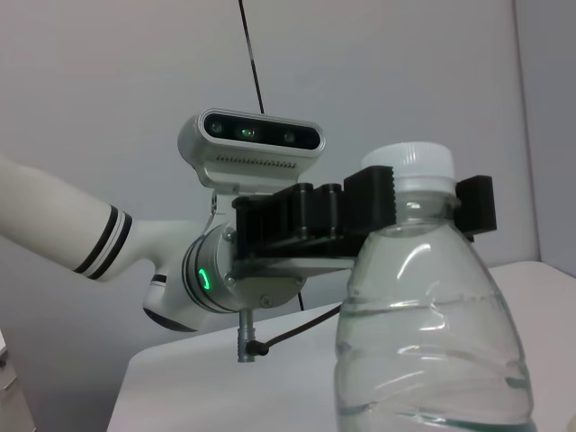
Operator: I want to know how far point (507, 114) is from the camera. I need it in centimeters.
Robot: 76.4
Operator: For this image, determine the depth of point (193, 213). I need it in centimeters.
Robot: 75.6
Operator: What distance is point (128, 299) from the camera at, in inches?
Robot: 30.0
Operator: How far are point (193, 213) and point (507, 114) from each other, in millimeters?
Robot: 456
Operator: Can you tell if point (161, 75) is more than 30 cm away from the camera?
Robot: yep
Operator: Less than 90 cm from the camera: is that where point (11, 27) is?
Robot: yep
